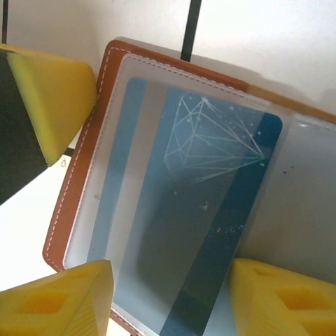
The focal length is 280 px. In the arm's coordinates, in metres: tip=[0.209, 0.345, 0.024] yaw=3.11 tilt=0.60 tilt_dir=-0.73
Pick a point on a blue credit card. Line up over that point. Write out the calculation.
Blue credit card: pixel (214, 182)
Where the gripper would land: (174, 270)
Offset right in the picture ~ 0.014 m
Offset up in the picture ~ 0.031 m
Picture right, in the arm's axes = (cos(yaw), sin(yaw)) = (cos(3.11), sin(3.11)) = (-1.000, 0.032)
Picture up, in the arm's axes = (-sin(yaw), cos(yaw)) = (-0.032, -1.000)
Move = offset right * picture right + offset up * picture up = 0.014 * (-1.000, 0.032) + 0.031 * (-0.032, -1.000) = (-0.015, -0.031) m
Goal = tip + move = (0.209, 0.345) + (-0.015, -0.031) = (0.194, 0.314) m
Length of the move = sqrt((-0.015)**2 + (-0.031)**2) = 0.034 m
Lined up before the move (within 0.02 m)? 0.034 >= 0.02, so no
